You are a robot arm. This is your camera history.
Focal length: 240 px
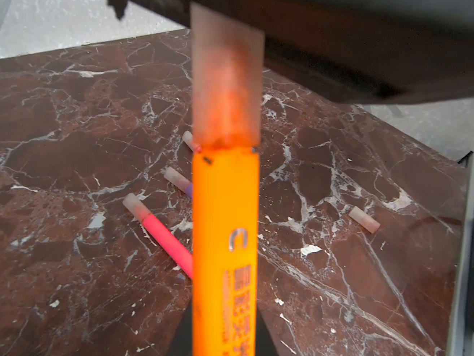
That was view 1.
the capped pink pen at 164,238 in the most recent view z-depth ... 24.8 cm
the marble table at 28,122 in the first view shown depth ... 31.6 cm
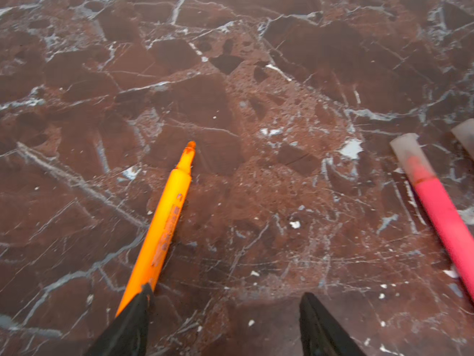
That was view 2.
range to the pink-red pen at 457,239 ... 16.8 cm
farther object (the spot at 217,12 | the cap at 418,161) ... The spot at 217,12
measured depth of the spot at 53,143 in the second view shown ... 17.9 cm
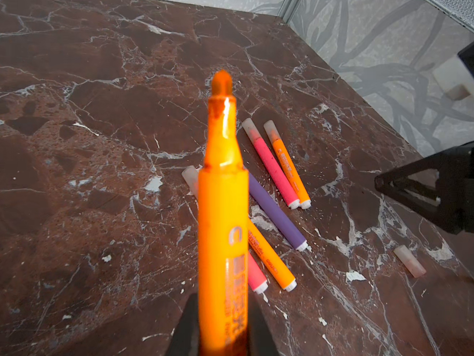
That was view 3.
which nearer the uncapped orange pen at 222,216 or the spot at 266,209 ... The uncapped orange pen at 222,216
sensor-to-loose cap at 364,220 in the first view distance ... 33.9 cm
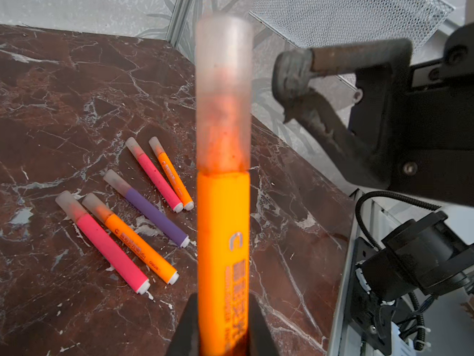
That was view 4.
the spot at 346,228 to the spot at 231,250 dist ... 52.0 cm
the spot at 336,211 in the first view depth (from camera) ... 34.7 cm
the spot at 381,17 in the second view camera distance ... 26.5 cm
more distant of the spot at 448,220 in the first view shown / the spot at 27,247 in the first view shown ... The spot at 448,220 in the first view shown
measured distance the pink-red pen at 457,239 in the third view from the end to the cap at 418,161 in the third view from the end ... 5.4 cm
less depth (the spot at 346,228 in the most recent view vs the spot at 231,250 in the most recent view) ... The spot at 231,250 in the most recent view
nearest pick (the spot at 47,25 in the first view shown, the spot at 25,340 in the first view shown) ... The spot at 25,340 in the first view shown
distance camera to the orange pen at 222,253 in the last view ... 6.5 cm
